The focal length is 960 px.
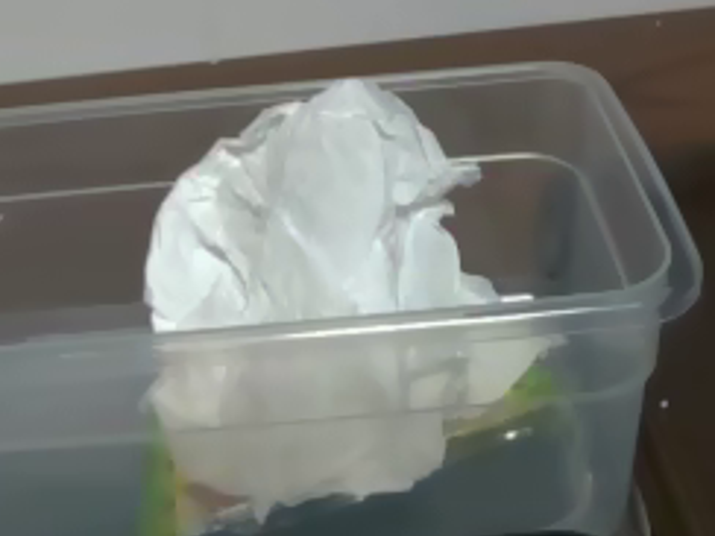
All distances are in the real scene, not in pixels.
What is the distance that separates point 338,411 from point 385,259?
2.36 inches

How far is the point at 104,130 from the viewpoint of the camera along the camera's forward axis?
332mm

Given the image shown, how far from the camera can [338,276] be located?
28.4 centimetres

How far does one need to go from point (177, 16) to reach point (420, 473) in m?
0.42

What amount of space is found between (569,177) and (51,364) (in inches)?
7.13

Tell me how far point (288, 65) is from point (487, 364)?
0.40m

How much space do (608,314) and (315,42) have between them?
429mm

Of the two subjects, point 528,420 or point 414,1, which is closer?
point 528,420

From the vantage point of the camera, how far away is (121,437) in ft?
0.82

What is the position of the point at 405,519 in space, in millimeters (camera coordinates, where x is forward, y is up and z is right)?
(272, -70, 14)

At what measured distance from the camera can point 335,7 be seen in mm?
599

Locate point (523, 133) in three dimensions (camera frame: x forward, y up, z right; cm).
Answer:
(32.5, 4.7, 5.7)

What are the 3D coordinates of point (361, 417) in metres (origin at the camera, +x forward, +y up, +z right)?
(0.246, -0.038, 0.001)

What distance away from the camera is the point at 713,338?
0.35 m

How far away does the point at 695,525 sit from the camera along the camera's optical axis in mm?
288

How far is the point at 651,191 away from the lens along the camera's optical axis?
25.4 centimetres

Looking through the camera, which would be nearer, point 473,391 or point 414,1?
point 473,391

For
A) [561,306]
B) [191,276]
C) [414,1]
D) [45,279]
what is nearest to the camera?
[561,306]

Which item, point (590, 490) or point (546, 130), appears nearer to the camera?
point (590, 490)

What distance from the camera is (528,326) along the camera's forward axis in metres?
0.22

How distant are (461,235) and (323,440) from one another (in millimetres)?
120

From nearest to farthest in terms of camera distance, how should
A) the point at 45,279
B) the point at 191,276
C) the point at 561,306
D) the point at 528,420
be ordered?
the point at 561,306, the point at 528,420, the point at 191,276, the point at 45,279

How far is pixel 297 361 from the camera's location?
0.23 meters
